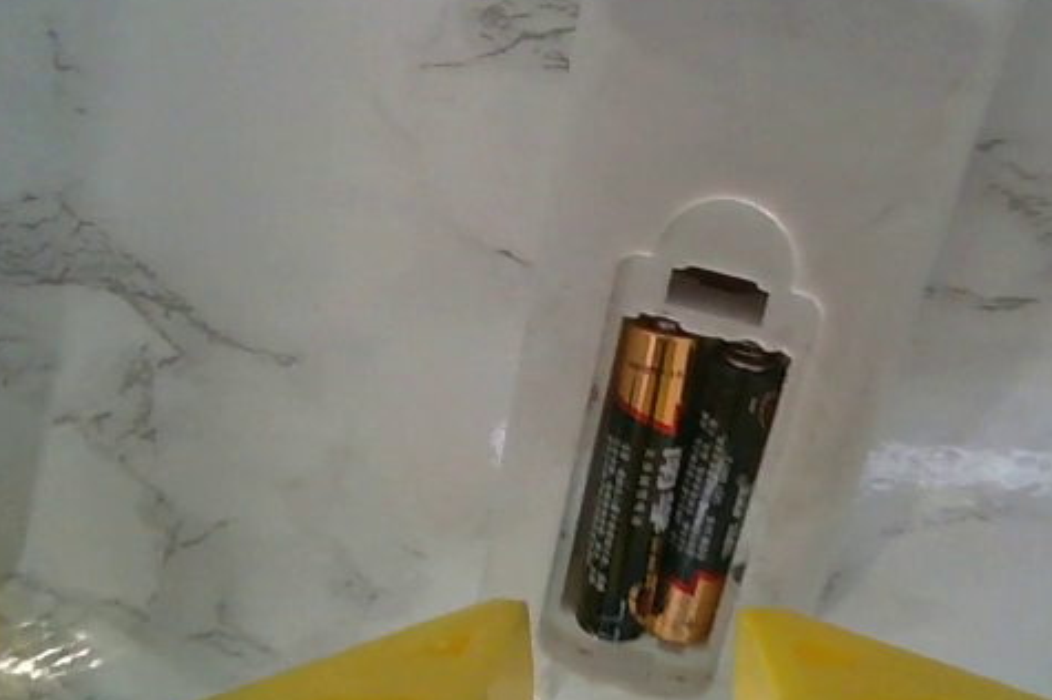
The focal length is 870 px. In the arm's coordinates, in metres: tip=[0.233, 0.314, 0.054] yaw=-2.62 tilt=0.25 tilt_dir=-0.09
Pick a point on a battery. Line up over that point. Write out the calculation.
Battery: pixel (636, 457)
Going straight down, the gripper lands at: (671, 533)
Offset right in the image ≈ -0.004 m
Offset up in the image ≈ 0.011 m
Image right, in the arm's axes = (cos(yaw), sin(yaw)) = (cos(-2.62), sin(-2.62)) = (-0.867, -0.498)
Image up, in the arm's axes = (-sin(yaw), cos(yaw)) = (0.498, -0.867)
Move = offset right × image right + offset up × image up = -0.004 × (-0.867, -0.498) + 0.011 × (0.498, -0.867) = (0.009, -0.008) m
Goal = tip + move = (0.233, 0.314) + (0.009, -0.008) = (0.242, 0.306) m
Distance to move = √(0.009² + (-0.008)²) = 0.012 m
Lined up before moving (within 0.02 m)? 0.012 < 0.02, so yes
